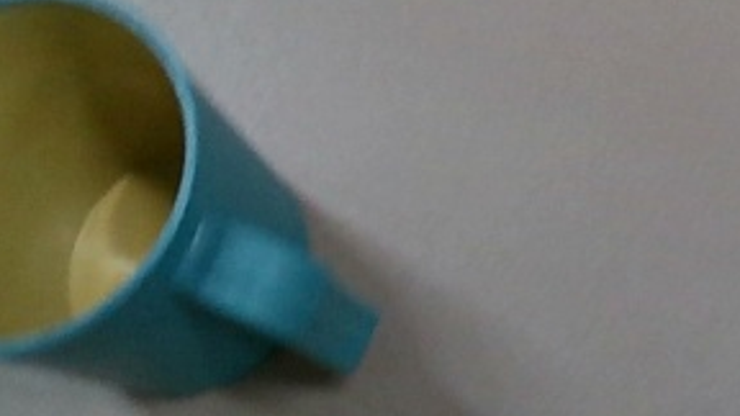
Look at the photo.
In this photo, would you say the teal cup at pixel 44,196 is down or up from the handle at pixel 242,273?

Up

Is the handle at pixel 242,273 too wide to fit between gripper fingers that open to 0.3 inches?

Yep

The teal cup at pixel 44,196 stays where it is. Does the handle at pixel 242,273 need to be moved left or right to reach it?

Left

